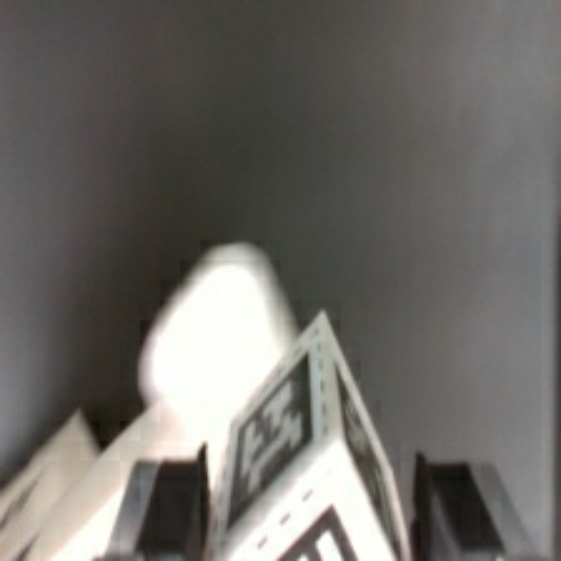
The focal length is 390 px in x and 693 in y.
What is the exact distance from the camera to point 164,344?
193mm

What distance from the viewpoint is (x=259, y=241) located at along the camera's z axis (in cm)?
18.5

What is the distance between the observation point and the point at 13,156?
176 mm

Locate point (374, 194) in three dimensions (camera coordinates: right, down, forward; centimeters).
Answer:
(4.2, -2.1, 18.2)

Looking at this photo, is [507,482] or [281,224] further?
[507,482]

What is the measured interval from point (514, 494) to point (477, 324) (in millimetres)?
60

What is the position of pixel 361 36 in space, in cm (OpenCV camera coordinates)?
(3.3, -5.8, 17.1)

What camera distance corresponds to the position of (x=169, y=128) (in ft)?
0.578

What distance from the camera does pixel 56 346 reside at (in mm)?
192

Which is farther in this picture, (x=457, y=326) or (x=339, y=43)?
(x=457, y=326)

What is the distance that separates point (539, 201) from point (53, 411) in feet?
0.789

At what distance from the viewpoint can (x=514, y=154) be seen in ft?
0.589

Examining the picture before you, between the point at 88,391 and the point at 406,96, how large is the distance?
0.561ft

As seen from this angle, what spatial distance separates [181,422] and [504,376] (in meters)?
0.161

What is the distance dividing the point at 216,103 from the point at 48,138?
0.075 metres

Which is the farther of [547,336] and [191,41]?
[547,336]

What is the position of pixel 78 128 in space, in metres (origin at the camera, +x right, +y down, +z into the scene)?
(-0.091, -0.036, 0.175)

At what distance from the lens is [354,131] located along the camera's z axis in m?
0.177

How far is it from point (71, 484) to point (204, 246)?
0.088 metres

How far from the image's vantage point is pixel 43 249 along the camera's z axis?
0.184 meters

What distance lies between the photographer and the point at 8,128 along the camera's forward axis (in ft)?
0.571
